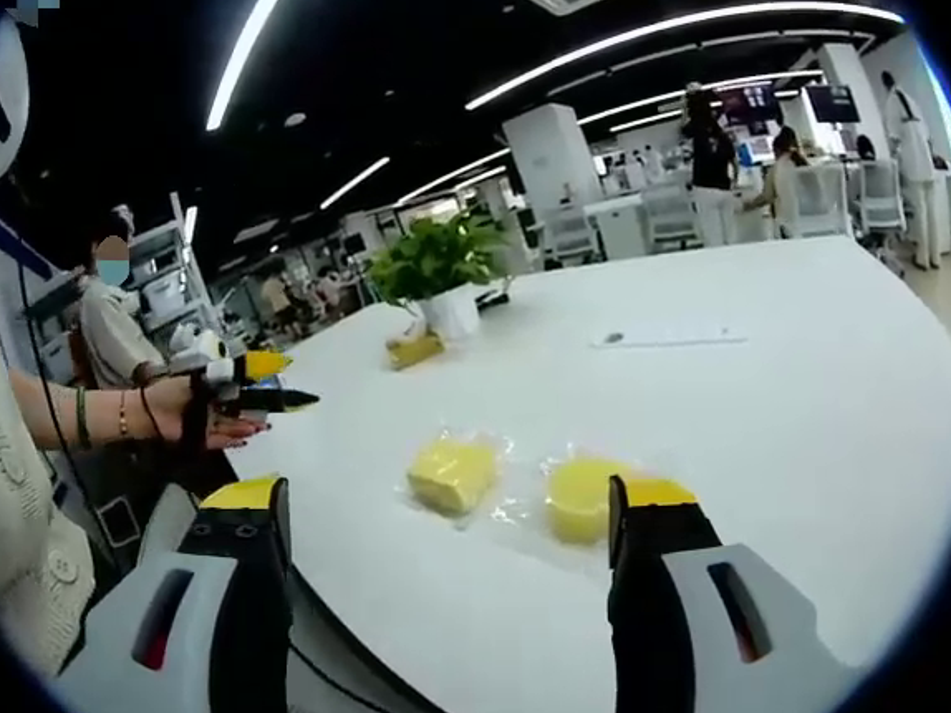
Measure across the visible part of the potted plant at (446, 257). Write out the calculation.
Real size ~ 27.6 cm
Edges: (417, 304), (473, 216)
Apparent size = sqrt((473 - 417)**2 + (304 - 216)**2) = 104 px
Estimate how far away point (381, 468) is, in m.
0.482
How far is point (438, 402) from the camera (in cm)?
62.7
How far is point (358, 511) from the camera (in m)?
0.400
